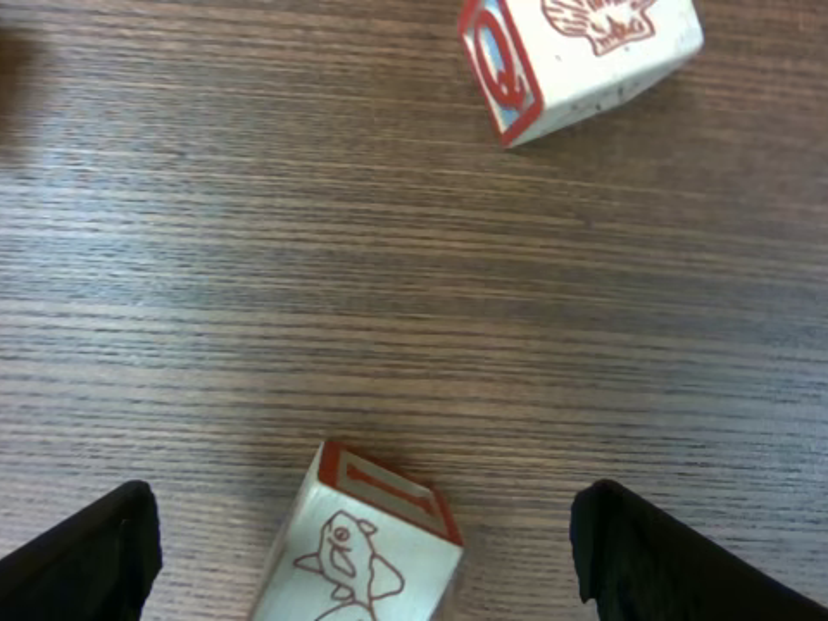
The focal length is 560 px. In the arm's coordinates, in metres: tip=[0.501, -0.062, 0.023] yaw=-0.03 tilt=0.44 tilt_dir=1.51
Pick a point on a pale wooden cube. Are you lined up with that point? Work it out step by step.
Pale wooden cube: at (568, 54)
Going straight down, the gripper lands at: (369, 499)
Gap right in the picture ≈ 0.035 m
Gap up in the picture ≈ 0.080 m
Picture right, in the arm's axes = (cos(yaw), sin(yaw)) = (cos(-0.03), sin(-0.03)) = (1.000, -0.030)
Picture up, in the arm's axes = (-sin(yaw), cos(yaw)) = (0.030, 1.000)
Move = gap right × picture right + gap up × picture up = 0.035 × (1.000, -0.030) + 0.080 × (0.030, 1.000) = (0.037, 0.079) m
New position = tip + move = (0.501, -0.062) + (0.037, 0.079) = (0.538, 0.017) m
Distance to move = √(0.037² + 0.079²) = 0.087 m
Lined up (within 0.02 m)? 0.087 ≥ 0.02, so no
